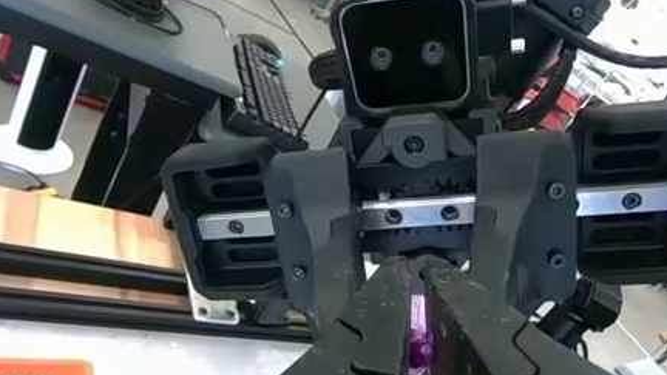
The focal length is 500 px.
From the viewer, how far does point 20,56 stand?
2.176 meters

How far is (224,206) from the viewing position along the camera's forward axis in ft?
0.629

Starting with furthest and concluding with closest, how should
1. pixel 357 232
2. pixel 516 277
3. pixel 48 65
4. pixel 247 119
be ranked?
1. pixel 48 65
2. pixel 247 119
3. pixel 357 232
4. pixel 516 277

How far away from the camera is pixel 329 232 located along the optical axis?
15.2 cm

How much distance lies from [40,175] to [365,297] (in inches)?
78.92

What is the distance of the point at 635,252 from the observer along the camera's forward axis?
0.170 meters

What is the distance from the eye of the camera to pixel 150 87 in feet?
2.426

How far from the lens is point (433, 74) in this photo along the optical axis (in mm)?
179

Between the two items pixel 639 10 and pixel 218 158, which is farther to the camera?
pixel 639 10

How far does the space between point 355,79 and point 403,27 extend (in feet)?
0.085

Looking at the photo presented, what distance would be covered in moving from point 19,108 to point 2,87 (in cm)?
40.4

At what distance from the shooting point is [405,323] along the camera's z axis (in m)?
0.074

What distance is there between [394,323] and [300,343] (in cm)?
54.6

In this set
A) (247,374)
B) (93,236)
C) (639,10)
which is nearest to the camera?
(247,374)

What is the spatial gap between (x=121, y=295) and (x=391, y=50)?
442 millimetres

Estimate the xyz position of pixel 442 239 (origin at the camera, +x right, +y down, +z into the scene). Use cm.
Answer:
(3.9, 1.9, 17.8)

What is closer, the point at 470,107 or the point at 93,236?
the point at 470,107

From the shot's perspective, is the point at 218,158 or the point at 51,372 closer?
the point at 218,158

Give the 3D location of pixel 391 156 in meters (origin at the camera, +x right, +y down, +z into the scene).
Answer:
(0.021, -0.011, 0.182)

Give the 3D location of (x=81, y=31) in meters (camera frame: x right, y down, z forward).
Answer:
(-0.328, -0.204, 0.679)

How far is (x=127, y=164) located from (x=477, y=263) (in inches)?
28.68

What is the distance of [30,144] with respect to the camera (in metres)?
1.840

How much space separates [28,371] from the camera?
0.355m
